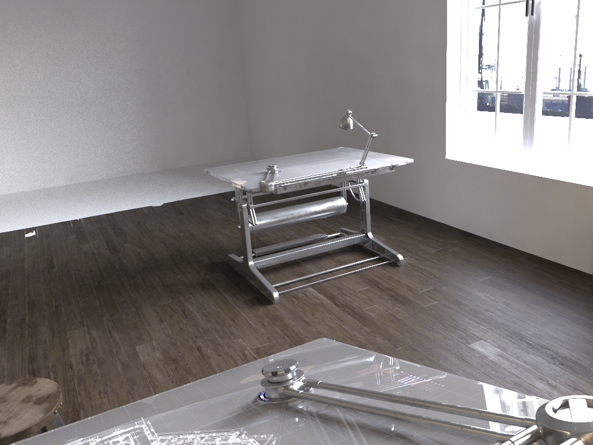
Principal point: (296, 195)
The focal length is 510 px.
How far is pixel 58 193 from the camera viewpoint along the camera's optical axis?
6851mm

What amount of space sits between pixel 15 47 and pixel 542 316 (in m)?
6.86

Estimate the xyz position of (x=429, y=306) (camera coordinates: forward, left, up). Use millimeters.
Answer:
(3159, -819, -684)

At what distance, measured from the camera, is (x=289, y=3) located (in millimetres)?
6473

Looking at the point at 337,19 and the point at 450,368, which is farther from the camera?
the point at 337,19

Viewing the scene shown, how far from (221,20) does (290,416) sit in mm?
7583

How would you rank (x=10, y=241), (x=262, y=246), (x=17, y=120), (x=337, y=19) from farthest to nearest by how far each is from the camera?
(x=17, y=120)
(x=337, y=19)
(x=10, y=241)
(x=262, y=246)

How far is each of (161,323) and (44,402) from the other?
1547 mm

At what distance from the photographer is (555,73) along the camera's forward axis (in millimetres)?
7471

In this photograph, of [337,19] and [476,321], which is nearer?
[476,321]

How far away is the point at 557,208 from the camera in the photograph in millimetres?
3587

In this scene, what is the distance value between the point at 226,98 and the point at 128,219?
3.37 m

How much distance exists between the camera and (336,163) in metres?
3.69

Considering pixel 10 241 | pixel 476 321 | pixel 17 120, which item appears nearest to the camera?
pixel 476 321

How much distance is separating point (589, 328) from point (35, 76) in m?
6.94

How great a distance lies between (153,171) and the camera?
7.87 meters

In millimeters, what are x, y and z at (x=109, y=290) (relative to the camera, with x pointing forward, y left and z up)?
(3697, 1346, -684)

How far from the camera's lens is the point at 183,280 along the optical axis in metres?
3.79

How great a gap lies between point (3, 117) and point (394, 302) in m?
6.00

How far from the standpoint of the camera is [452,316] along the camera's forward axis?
9.92 ft

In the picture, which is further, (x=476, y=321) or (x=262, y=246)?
(x=262, y=246)

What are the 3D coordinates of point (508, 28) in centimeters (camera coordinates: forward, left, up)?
(802, -332, 262)

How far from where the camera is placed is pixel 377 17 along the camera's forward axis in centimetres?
498
